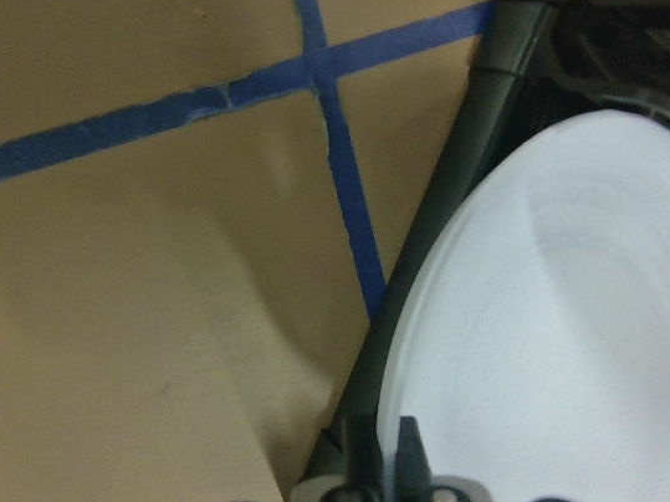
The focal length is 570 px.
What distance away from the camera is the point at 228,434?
8.52 inches

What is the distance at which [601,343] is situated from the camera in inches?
8.26

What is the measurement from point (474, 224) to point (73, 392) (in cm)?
14.0

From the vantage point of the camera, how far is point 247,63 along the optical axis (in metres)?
0.182

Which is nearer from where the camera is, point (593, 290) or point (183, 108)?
point (183, 108)

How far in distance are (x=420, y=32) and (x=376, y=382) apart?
0.130m

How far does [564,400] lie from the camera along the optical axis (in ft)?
0.670

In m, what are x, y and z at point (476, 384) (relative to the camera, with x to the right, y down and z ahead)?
(0.046, 0.044, 0.188)

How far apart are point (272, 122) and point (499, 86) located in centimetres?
8.3

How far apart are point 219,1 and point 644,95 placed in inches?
5.85

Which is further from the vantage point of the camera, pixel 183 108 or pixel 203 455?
pixel 203 455

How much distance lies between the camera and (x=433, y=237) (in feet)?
0.704

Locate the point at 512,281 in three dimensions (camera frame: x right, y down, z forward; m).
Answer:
(0.059, 0.010, 0.190)

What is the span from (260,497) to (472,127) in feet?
0.543

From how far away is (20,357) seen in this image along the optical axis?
182 mm

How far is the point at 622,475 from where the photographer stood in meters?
0.220

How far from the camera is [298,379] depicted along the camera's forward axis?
22.1cm

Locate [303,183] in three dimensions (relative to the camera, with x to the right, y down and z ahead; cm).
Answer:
(-1.1, -2.4, 20.0)

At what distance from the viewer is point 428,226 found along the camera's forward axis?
216 millimetres

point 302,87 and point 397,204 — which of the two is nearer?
point 302,87

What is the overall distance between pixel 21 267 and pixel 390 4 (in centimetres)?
14.5
